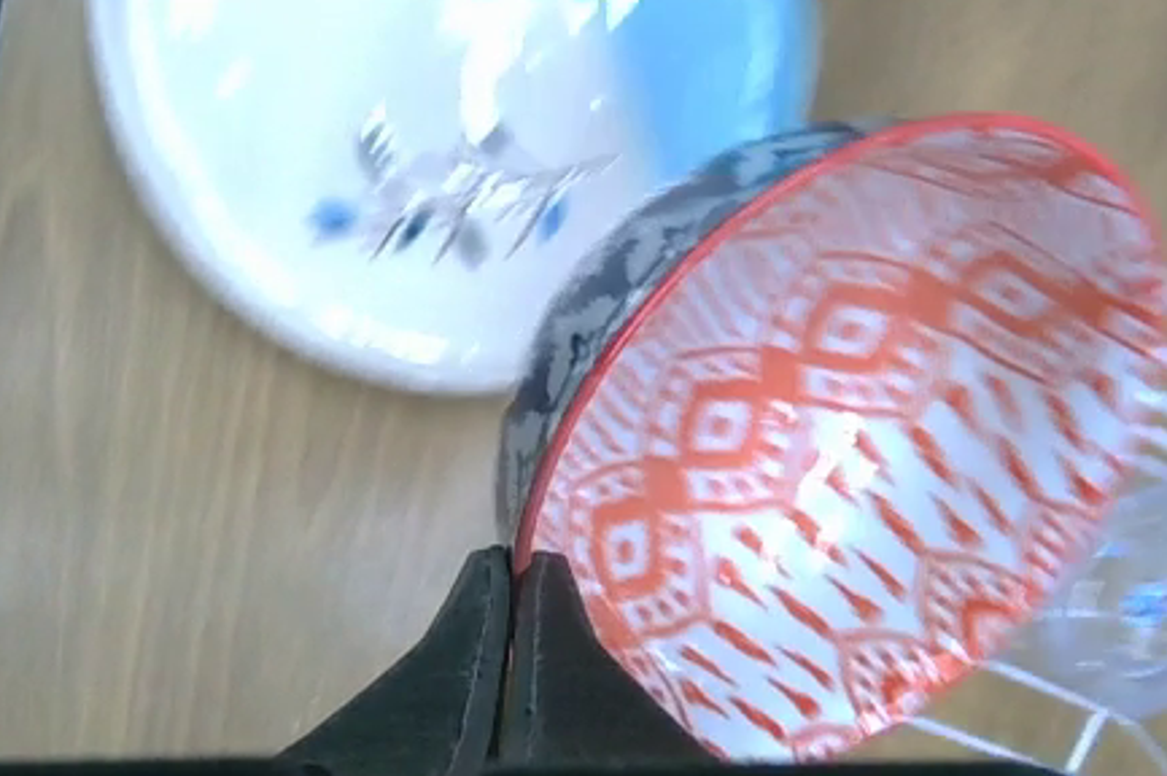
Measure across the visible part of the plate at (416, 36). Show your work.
Actual size ≈ 21.5 cm
Edge pixels: (101, 90), (809, 90)
Apparent size = 809 - 101 = 708 px
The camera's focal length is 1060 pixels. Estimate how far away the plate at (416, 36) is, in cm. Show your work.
Depth = focal length × actual size / apparent size = 1060 × 21.5 / 708 = 32.2 cm
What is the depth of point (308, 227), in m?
0.312
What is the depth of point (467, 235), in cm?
32.3
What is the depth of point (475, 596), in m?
0.126
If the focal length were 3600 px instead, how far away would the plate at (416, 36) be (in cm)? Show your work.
Depth = focal length × actual size / apparent size = 3600 × 21.5 / 708 = 109.3 cm
